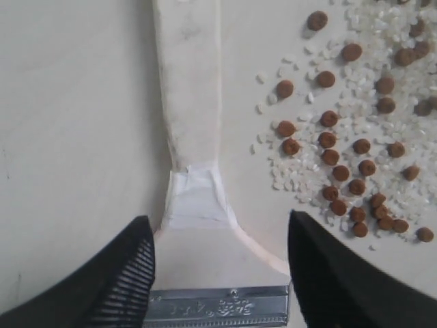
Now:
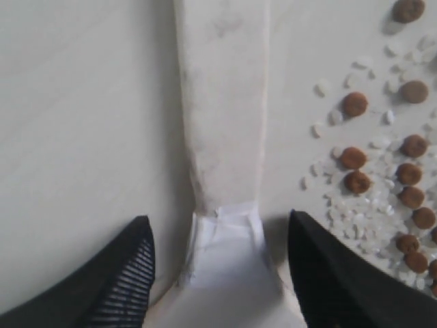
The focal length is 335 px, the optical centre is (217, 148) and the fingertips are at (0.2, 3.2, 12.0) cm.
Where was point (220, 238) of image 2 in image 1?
[190, 188]
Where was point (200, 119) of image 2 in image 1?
[173, 99]
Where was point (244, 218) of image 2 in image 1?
[208, 172]
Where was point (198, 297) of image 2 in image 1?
[175, 236]
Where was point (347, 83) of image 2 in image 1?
[279, 74]
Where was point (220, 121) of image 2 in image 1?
[188, 100]
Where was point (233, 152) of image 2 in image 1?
[197, 123]
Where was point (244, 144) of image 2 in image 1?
[206, 117]
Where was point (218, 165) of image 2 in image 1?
[187, 133]
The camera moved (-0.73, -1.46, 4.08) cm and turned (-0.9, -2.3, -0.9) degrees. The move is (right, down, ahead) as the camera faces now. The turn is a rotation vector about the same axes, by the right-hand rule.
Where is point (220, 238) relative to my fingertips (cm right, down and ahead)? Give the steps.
In image 1: (190, 188)
Lens distortion: small
Corrected for the turn = (190, 188) rotated by (0.9, 2.3, 0.9) degrees = (203, 182)
Disparity in y = 182 - 238 = -56 px
Pixels from centre = 182 - 148 = 34 px
Depth = (focal length · move down - pixels from centre · move ahead) / disparity = (335 · (-1.46) - 34 · 4.08) / (-56) = (-489.1 - 138.72) / (-56) = -627.82 / (-56) = 11.2 cm
Right of the camera = (x - centre x) · depth / focal length = (220 - 217) · 11.2 / 335 = 0.1 cm
Down from the camera = (y - centre y) · depth / focal length = (238 - 148) · 11.2 / 335 = 3.0 cm
From the fingertips = (right, down, depth) - fingertips = (0.1, 3.0, 11.2) - (0.2, 3.2, 12.0) = (-0.1, -0.2, -0.8) cm
Between the fingers? yes
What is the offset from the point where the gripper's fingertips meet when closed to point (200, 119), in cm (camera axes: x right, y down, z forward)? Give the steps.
In image 1: (173, 99)
Lens distortion: small
Corrected for the turn = (173, 99) rotated by (0.9, 2.3, 0.9) degrees = (187, 93)
Disparity in y = 93 - 119 = -26 px
Pixels from centre = 93 - 148 = -55 px
Depth = (focal length · move down - pixels from centre · move ahead) / disparity = (335 · (-1.46) - (-55) · 4.08) / (-26) = (-489.1 - (-224.4)) / (-26) = -264.7 / (-26) = 10.2 cm
Right of the camera = (x - centre x) · depth / focal length = (200 - 217) · 10.2 / 335 = -0.5 cm
Down from the camera = (y - centre y) · depth / focal length = (119 - 148) · 10.2 / 335 = -0.9 cm
From the fingertips = (right, down, depth) - fingertips = (-0.5, -0.9, 10.2) - (0.2, 3.2, 12.0) = (-0.7, -4.1, -1.8) cm
Between the fingers? no
